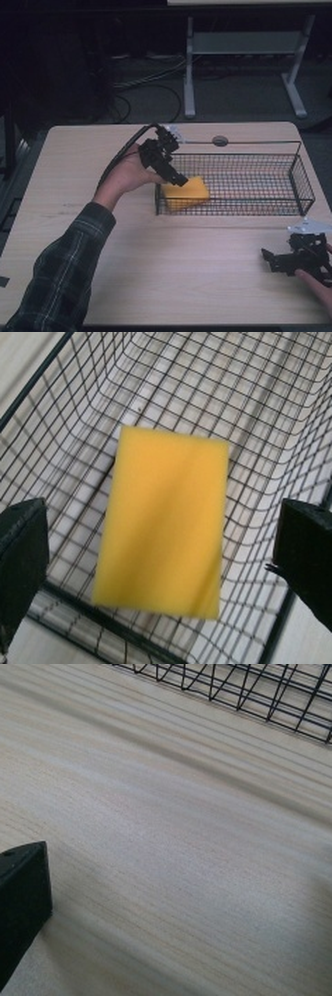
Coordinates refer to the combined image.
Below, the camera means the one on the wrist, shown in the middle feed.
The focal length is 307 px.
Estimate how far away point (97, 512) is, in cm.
20.7
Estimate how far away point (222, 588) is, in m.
0.198
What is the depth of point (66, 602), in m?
0.191
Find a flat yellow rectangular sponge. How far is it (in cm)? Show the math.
Position in the image: (163, 523)
Edges: (153, 611), (177, 433)
Apparent size = sqrt((177 - 153)**2 + (611 - 433)**2) = 180 px
Real size ~ 10.4 cm
Distance from the camera = focal length * real size / apparent size = 307 * 10.4 / 180 = 17.7 cm
